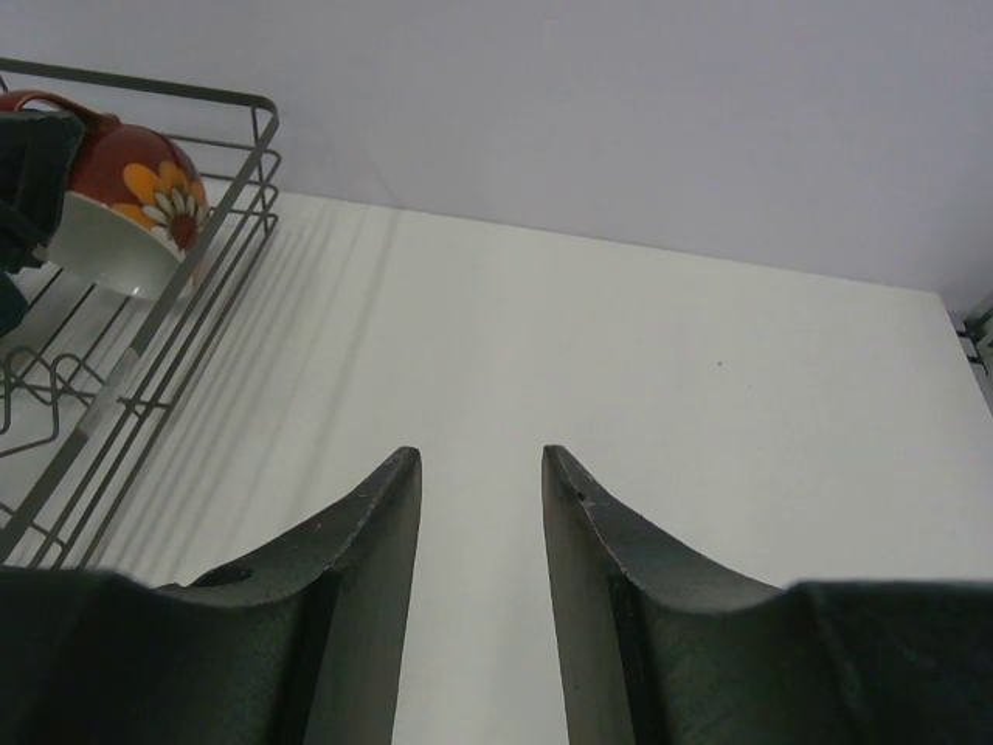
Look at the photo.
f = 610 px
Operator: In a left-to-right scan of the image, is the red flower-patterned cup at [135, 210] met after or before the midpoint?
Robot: Before.
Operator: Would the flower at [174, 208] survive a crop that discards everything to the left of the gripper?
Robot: No.
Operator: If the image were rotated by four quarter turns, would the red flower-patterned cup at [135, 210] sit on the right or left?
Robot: Left.
